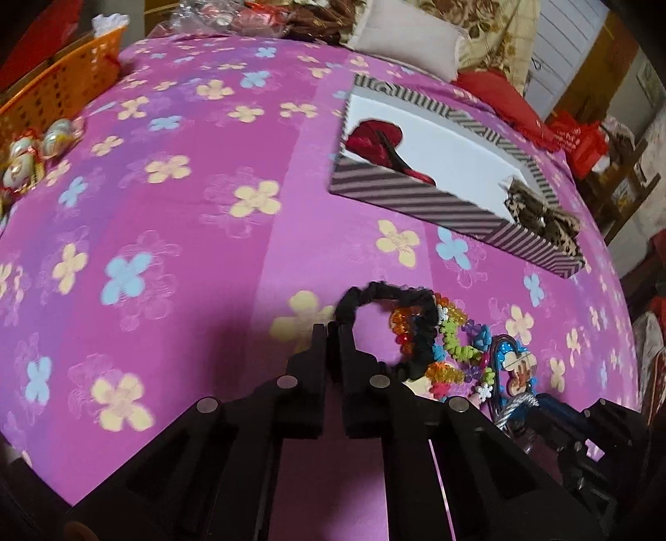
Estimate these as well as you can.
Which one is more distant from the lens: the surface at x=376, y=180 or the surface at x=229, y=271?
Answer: the surface at x=376, y=180
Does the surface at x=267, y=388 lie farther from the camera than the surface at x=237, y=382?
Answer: no
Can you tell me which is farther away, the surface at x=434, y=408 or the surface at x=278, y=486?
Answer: the surface at x=278, y=486
